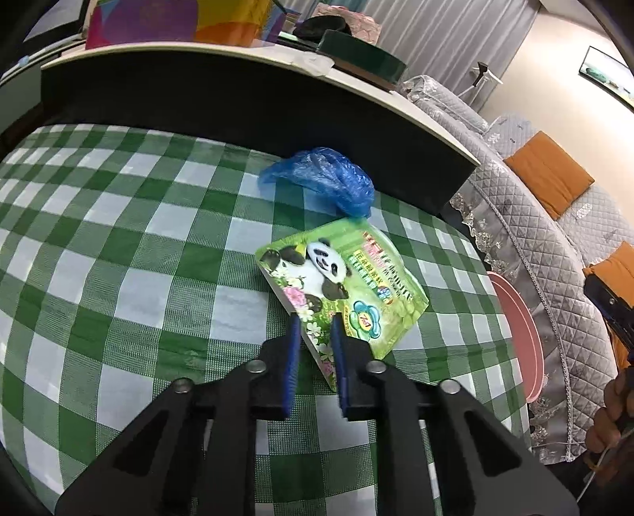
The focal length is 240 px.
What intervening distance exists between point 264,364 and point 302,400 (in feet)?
0.167

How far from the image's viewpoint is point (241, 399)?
6.1cm

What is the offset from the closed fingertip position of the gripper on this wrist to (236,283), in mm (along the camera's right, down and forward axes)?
(-48, -20, 8)

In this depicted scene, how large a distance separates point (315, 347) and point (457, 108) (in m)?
1.869

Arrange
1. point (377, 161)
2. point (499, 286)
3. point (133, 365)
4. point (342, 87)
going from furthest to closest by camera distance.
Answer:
point (499, 286), point (377, 161), point (342, 87), point (133, 365)

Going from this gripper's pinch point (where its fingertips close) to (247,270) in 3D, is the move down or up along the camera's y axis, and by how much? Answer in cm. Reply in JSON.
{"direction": "up", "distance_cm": 2.7}

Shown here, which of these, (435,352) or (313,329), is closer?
(313,329)

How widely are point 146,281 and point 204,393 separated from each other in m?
0.084

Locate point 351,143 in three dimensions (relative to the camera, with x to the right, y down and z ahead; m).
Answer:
(0.034, -0.113, 0.220)

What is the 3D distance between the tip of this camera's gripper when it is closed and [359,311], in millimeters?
26

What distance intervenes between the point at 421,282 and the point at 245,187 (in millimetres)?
176

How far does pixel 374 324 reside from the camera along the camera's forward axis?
5.42 inches

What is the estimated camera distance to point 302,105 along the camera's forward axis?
188 mm

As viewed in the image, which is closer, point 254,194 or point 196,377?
point 196,377

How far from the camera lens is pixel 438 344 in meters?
0.170

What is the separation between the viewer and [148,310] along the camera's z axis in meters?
0.106

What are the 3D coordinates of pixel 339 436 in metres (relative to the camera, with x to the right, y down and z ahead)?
(0.012, 0.095, 0.105)

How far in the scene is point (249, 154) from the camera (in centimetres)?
21.7

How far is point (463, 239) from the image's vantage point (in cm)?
30.5

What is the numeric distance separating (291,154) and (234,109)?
7.4 centimetres

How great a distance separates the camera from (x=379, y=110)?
0.628ft

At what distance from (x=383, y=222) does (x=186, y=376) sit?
0.217 meters

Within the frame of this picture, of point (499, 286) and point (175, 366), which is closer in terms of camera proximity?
point (175, 366)

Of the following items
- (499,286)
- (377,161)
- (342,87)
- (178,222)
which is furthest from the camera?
(499,286)

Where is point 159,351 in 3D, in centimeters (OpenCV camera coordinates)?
(-7.9, 4.6, 9.7)

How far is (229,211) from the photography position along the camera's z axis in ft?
0.561

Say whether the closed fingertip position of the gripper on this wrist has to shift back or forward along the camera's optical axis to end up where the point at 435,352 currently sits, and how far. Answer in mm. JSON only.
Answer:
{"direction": "forward", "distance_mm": 33}
